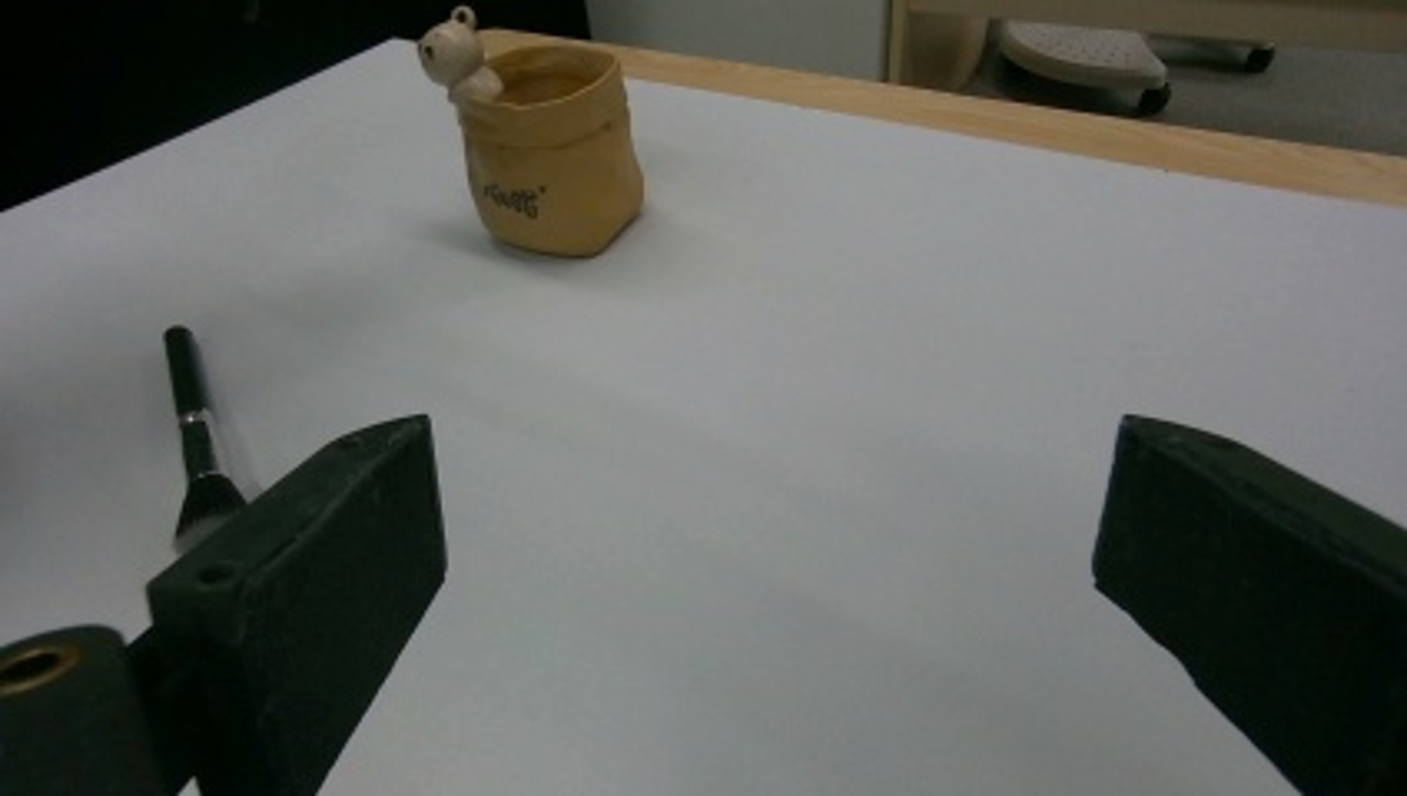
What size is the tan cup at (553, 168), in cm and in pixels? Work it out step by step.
Physical size ≈ 10.2 cm
Edges: (536, 46), (566, 253)
Size in pixels = √((566 - 536)² + (253 - 46)²) = 209 px
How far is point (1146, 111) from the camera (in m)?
1.605
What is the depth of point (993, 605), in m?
0.202
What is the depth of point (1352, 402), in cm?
23.9
